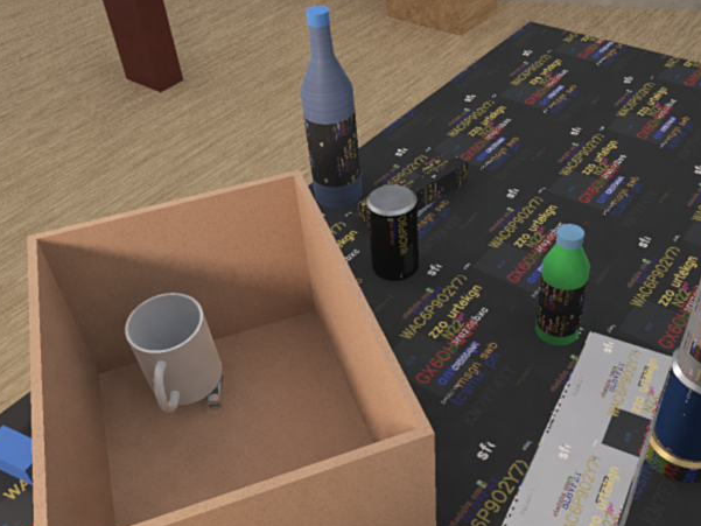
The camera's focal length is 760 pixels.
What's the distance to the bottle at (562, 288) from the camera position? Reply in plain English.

The bottle at (562, 288) has a depth from the camera of 88.0 cm.

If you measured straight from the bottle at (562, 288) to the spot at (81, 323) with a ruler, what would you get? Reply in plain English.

The spot at (81, 323) lies at a distance from the bottle at (562, 288) of about 56.6 cm.

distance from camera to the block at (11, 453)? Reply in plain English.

The block at (11, 453) sits 85.5 cm from the camera.

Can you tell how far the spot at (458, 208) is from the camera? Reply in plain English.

Relative to the camera, the spot at (458, 208) sits at a depth of 117.0 cm.

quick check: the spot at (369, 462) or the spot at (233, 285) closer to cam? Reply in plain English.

Of the spot at (369, 462) and the spot at (233, 285), nearest the camera position is the spot at (369, 462).

